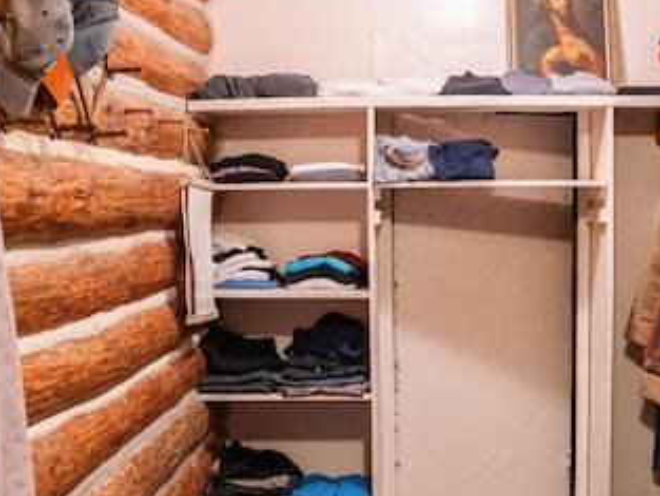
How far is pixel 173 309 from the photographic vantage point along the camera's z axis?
277 centimetres

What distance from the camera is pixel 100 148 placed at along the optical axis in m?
2.23

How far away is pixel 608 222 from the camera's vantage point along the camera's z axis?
287 centimetres

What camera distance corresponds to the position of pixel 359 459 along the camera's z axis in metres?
3.32

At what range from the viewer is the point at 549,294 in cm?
324

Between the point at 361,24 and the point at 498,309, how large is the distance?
1.31m

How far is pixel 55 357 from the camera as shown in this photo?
1.92m

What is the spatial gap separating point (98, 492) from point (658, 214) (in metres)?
2.36

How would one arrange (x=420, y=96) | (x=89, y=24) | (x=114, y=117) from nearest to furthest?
(x=89, y=24) < (x=114, y=117) < (x=420, y=96)

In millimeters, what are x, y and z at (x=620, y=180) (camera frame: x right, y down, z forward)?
(1210, -281, 3162)

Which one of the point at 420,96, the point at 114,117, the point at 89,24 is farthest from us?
the point at 420,96

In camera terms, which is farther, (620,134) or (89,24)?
(620,134)

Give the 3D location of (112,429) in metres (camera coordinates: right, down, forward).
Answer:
(-0.59, 0.50, 2.21)

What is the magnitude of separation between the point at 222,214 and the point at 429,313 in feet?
3.13

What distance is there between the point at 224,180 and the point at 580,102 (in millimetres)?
1368

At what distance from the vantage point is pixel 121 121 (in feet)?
7.71

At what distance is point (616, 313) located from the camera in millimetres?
3189

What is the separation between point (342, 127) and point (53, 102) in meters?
1.58

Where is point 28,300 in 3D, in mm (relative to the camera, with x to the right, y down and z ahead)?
(-661, 118, 1819)

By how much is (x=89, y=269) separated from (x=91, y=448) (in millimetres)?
460

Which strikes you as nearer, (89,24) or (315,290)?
(89,24)

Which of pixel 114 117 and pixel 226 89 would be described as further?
pixel 226 89

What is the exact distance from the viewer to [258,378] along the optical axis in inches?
118
